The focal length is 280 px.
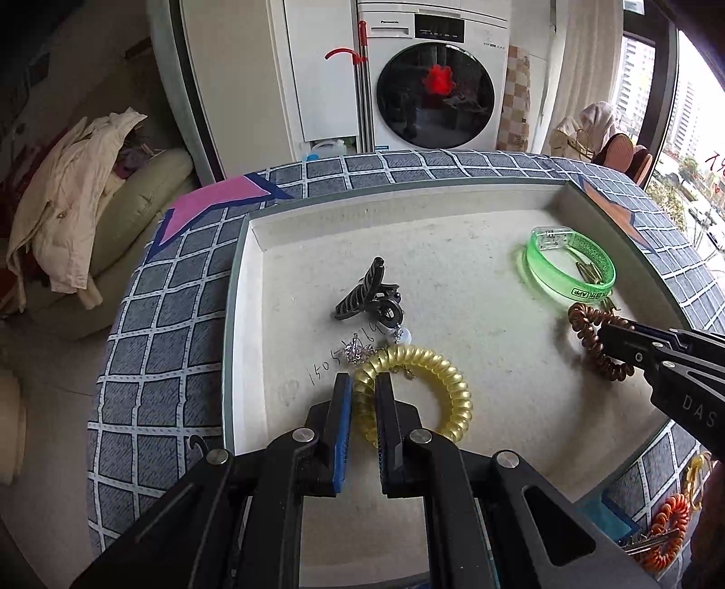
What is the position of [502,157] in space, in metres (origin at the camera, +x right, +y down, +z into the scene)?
(0.175, -0.194, 0.288)

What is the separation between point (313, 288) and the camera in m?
0.173

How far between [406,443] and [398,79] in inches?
45.93

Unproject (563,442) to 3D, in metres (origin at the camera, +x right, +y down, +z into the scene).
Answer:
(0.101, 0.068, 0.105)

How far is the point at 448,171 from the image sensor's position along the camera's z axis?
0.878 feet

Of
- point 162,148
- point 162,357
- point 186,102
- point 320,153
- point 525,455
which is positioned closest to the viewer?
point 525,455

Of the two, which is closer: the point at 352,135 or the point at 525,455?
the point at 525,455

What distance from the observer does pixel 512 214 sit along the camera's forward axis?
213 millimetres

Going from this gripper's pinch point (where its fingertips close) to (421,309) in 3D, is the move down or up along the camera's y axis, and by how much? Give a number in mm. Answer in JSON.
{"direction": "up", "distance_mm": 35}

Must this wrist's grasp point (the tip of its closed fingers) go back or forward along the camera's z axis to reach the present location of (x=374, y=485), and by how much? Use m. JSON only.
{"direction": "back", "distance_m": 0.026}

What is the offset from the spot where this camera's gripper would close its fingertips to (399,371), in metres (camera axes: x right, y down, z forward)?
(0.017, -0.004, 0.005)

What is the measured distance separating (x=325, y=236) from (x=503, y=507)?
0.635 ft

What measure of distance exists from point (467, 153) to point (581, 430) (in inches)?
12.45

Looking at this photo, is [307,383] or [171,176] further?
[171,176]

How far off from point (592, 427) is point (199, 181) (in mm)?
1187

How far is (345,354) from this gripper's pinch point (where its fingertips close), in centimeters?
2.1

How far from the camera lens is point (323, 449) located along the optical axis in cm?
7.3

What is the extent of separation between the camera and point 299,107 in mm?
895

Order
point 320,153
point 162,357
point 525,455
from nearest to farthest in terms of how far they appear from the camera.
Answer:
point 525,455 → point 162,357 → point 320,153

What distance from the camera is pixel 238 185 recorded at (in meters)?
0.275

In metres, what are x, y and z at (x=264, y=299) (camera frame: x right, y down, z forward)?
(-0.065, -0.007, 0.171)

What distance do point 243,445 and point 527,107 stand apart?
1.516 metres

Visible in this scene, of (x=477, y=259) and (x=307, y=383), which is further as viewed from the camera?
(x=477, y=259)

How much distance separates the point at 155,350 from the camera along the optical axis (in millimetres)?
158

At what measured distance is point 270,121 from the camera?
0.679 m

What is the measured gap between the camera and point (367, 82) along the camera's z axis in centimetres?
67.8

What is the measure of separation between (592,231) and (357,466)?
0.265 meters
